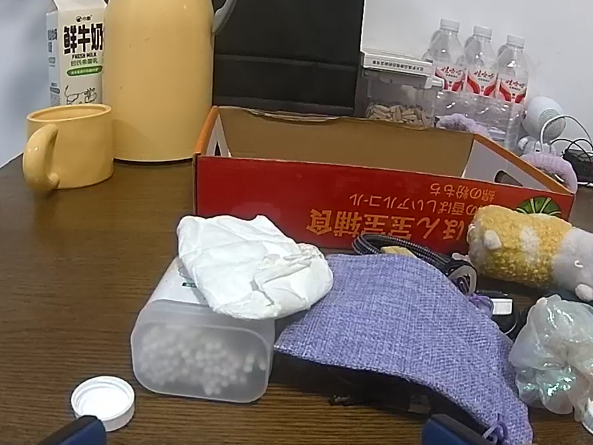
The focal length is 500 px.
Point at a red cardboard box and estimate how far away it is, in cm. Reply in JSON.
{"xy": [325, 178], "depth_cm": 35.1}
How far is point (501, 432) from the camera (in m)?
0.203
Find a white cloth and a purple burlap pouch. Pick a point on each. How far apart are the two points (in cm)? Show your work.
White cloth: at (247, 269), depth ~ 23.7 cm
Purple burlap pouch: at (395, 316), depth ~ 23.0 cm
Offset across the image ~ 7.4 cm
Depth offset = 23.7 - 23.0 = 0.7 cm
Distance = sqrt(offset across the image**2 + depth offset**2) = sqrt(7.4**2 + 0.7**2) = 7.4 cm
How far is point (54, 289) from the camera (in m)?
0.310
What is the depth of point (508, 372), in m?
0.242
